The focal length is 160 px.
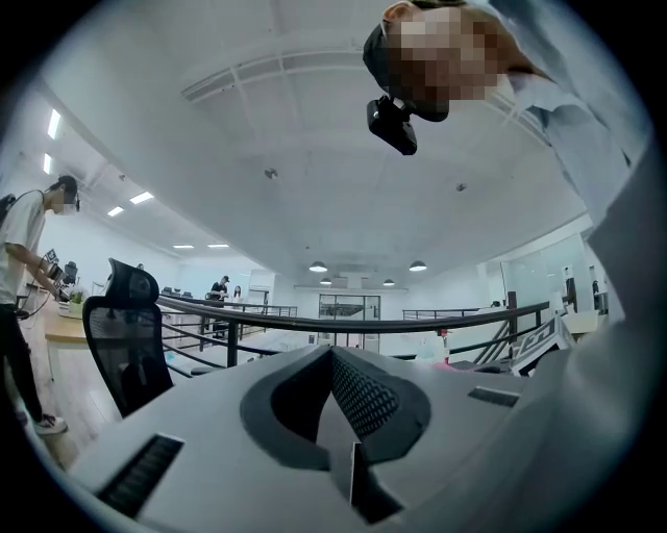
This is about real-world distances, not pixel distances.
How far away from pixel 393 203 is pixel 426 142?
176.0 centimetres

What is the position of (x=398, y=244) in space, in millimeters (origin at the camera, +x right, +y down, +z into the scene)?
(2455, -897, 5725)

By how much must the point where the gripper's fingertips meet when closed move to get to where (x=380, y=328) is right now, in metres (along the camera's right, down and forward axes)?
(0.272, 0.313, 0.779)

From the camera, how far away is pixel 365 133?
2.033 meters

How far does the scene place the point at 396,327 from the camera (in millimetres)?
882

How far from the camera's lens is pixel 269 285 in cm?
551.3

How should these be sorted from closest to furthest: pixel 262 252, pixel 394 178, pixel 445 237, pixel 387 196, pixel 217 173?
pixel 217 173
pixel 394 178
pixel 387 196
pixel 262 252
pixel 445 237

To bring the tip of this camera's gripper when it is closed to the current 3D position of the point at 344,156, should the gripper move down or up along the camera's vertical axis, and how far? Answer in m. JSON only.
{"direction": "up", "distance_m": 2.076}

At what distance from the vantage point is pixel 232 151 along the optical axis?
86.10 inches

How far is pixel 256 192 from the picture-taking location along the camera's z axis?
3206 millimetres

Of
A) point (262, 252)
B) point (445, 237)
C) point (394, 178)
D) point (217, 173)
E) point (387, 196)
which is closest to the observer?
point (217, 173)

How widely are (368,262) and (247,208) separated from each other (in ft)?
18.805

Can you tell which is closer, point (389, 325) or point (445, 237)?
point (389, 325)

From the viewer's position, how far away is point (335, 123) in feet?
6.193

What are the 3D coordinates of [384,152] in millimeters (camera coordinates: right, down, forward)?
(878, -2036, 2349)

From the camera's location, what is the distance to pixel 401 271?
24.237ft

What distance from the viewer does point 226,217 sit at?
2.580 metres

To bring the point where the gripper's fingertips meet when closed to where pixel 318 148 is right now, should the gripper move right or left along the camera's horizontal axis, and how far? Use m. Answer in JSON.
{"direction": "left", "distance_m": 0.283}

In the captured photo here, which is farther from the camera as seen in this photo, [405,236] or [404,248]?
[404,248]

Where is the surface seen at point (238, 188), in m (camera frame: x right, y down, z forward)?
(-1.889, -1.552, 2.633)

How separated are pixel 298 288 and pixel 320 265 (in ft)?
9.703

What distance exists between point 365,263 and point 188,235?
7.533 metres

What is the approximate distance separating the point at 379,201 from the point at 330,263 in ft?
14.341

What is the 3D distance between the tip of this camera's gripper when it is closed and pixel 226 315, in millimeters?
1132

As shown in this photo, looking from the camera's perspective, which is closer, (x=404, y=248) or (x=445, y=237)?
(x=445, y=237)

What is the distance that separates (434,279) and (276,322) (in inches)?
265.38

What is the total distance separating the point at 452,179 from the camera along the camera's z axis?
2619 mm
